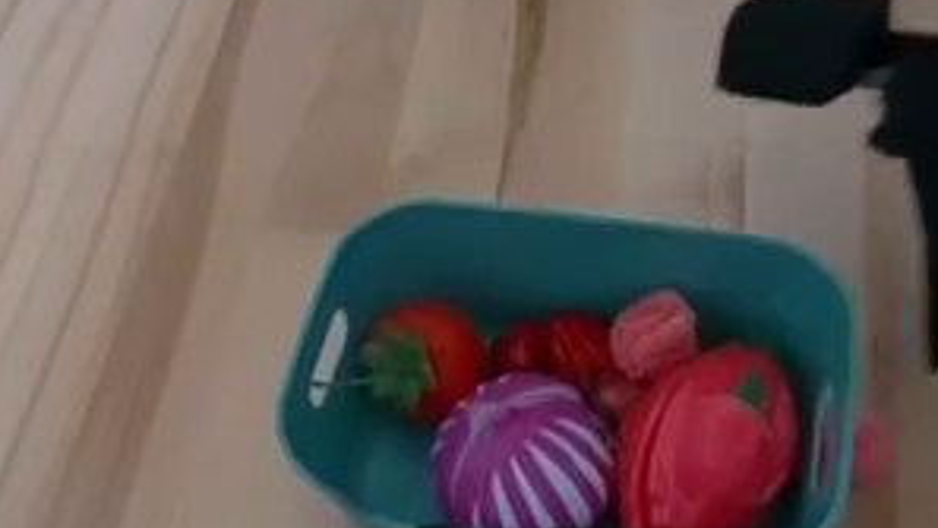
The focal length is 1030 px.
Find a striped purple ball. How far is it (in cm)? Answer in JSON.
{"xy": [519, 444], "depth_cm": 29.6}
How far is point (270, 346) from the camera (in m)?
0.380
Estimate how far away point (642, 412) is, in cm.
29.7
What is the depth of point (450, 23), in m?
0.459
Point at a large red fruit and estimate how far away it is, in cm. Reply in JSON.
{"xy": [709, 431], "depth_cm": 28.6}
